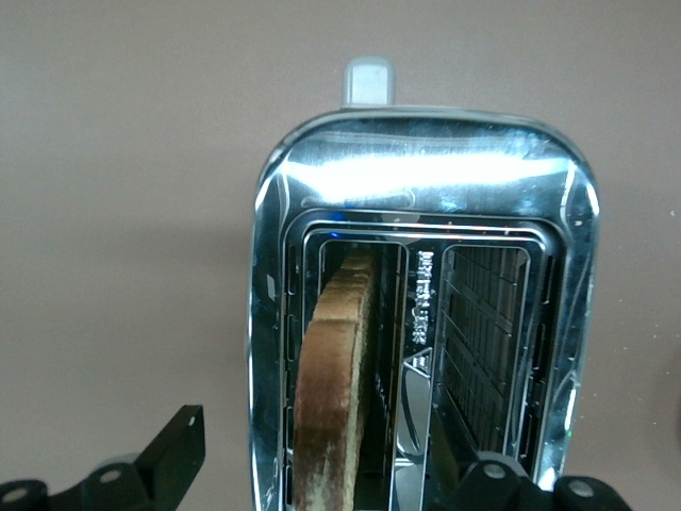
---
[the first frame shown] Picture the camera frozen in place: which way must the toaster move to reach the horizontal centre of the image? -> left
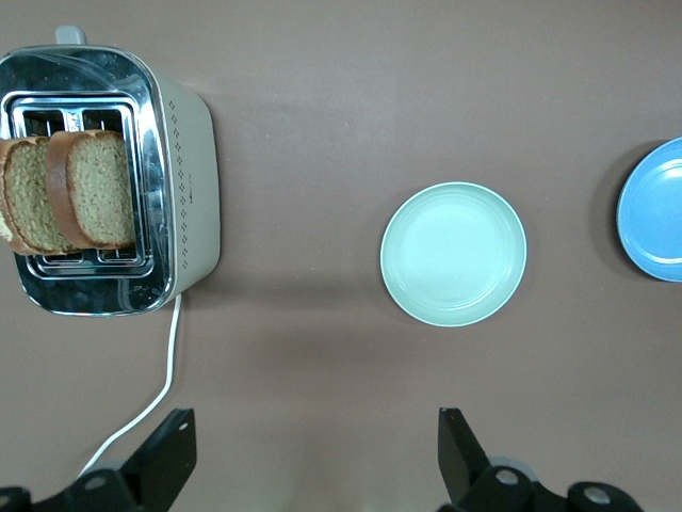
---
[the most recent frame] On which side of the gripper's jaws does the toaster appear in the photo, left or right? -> left
